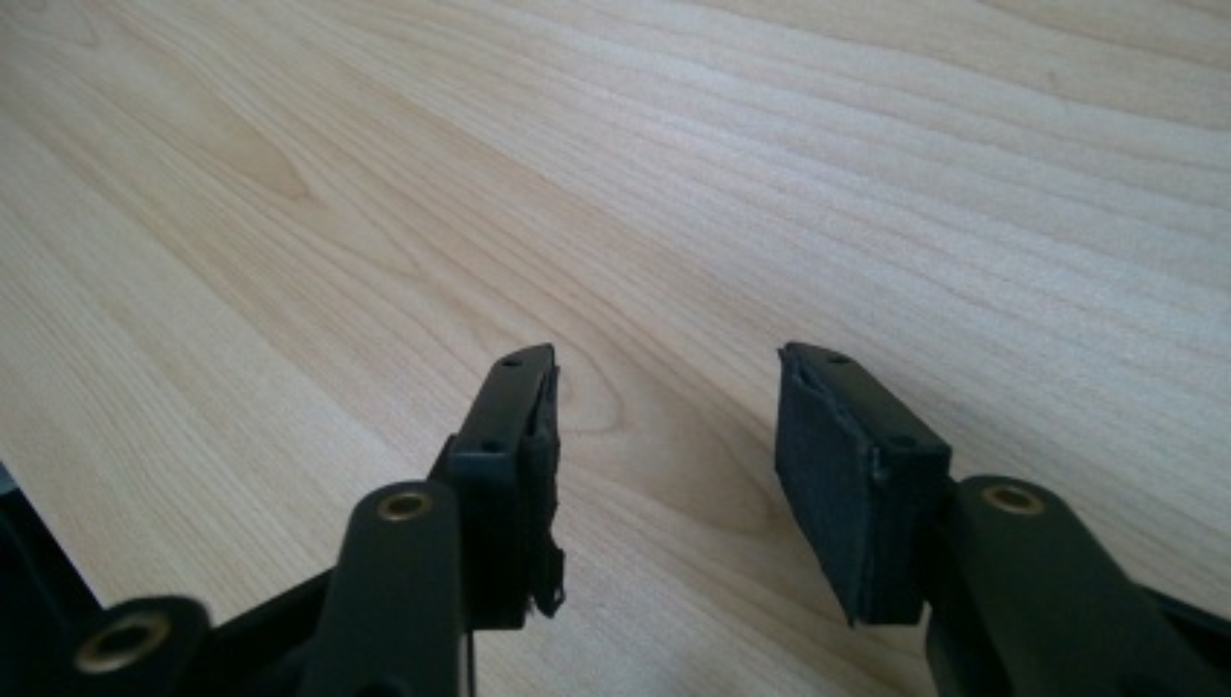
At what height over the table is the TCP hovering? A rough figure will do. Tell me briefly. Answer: The drop is 2 cm.
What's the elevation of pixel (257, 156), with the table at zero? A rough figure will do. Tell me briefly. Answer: It's 0 cm up.
